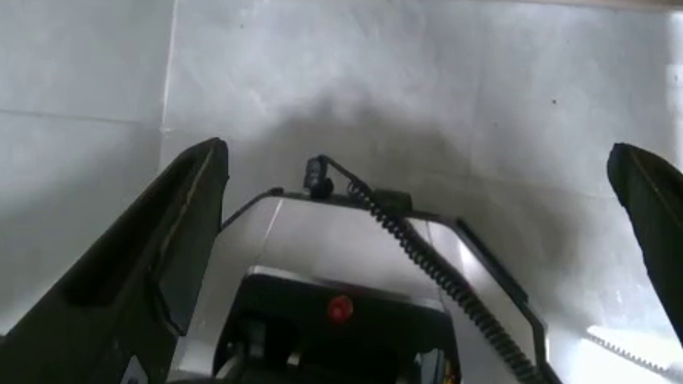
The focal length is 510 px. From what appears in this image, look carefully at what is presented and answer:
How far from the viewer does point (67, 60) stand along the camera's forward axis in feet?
2.475

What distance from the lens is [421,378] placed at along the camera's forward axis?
0.571 m

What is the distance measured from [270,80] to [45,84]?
1.059 feet

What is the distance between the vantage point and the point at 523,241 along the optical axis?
0.747m

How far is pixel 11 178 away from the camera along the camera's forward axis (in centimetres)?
71.8

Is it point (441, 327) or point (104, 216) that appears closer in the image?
point (441, 327)

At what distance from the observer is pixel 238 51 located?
2.916 feet

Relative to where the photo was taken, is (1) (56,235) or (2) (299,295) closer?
(2) (299,295)

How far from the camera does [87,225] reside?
853 millimetres

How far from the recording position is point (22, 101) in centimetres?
70.7

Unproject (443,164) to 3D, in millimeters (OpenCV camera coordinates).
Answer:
(159, -44, 779)

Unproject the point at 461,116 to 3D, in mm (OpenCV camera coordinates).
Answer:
(184, -116, 762)

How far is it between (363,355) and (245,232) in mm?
202

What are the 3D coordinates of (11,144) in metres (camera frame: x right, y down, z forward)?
(-0.434, -0.064, 0.707)

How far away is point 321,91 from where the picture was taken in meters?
0.841

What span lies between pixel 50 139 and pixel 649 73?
848 millimetres

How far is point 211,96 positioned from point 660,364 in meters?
0.828

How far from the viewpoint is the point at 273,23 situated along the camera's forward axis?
859 mm

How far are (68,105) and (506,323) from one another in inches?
26.62

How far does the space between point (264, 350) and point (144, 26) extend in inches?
22.53
